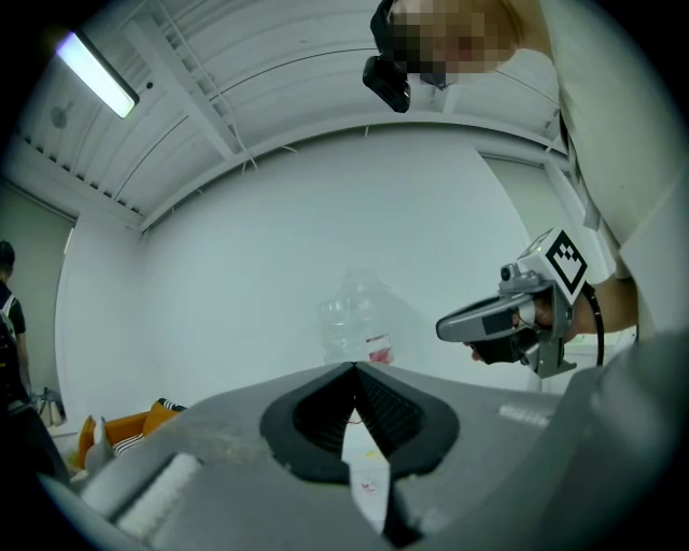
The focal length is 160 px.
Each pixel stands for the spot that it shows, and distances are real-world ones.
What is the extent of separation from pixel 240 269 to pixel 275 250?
0.956 ft

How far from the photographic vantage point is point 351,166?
0.99 meters

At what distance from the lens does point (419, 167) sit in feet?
3.01

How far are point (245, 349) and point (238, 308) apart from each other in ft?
0.87

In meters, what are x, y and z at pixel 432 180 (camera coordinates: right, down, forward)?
(0.545, -0.633, 0.887)

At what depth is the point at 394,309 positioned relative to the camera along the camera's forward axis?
0.78 metres

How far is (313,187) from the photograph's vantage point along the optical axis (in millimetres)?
1001

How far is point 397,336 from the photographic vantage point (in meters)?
0.75

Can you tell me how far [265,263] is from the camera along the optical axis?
955 mm

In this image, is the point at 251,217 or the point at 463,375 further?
the point at 251,217

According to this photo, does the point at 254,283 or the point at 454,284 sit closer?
the point at 454,284

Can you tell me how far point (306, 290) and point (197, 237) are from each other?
1213mm

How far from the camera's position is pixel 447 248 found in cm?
79.6

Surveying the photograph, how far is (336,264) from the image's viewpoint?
87.4cm

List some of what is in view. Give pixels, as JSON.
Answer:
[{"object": "bottle", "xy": [355, 324]}]

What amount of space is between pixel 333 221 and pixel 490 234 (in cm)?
95.7

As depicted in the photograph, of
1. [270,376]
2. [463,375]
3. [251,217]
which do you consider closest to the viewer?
[463,375]

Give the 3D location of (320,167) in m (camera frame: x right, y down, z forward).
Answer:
(-0.198, -0.801, 1.031)
